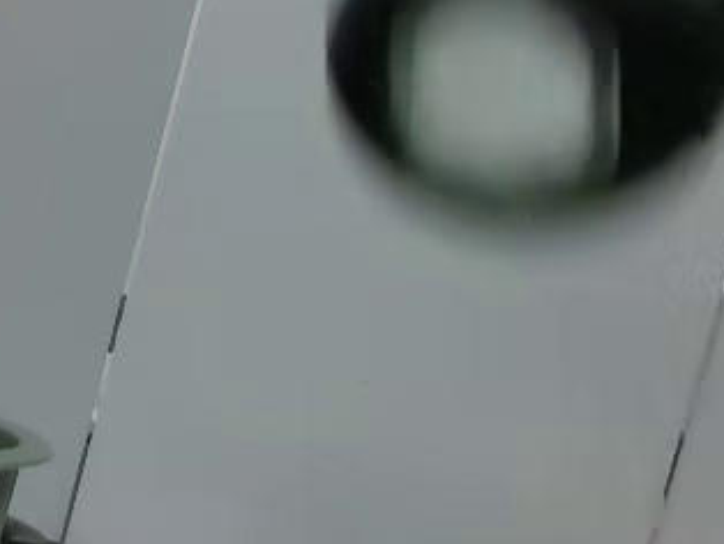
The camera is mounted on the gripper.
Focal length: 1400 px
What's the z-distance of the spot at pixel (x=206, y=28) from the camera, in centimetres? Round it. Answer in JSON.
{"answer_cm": 101}

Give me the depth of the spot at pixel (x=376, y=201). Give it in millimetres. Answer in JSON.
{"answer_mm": 980}

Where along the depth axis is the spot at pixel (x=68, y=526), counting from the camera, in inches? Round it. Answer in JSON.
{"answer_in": 40}

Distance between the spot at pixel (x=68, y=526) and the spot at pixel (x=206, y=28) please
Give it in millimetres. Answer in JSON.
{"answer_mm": 377}

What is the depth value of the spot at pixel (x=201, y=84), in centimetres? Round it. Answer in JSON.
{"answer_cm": 101}

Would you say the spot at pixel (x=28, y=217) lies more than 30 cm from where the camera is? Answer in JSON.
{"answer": true}

